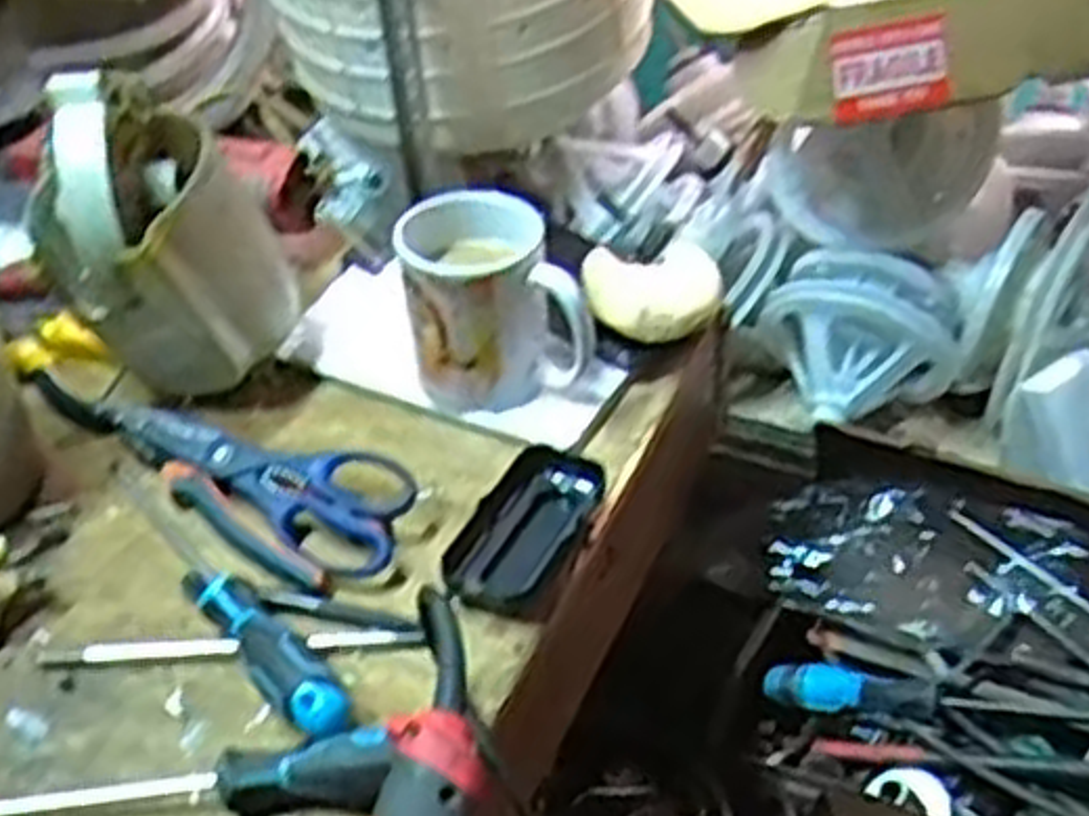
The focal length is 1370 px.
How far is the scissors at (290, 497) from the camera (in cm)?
76.2
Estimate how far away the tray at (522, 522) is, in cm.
72.9
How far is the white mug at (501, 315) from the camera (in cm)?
79.0
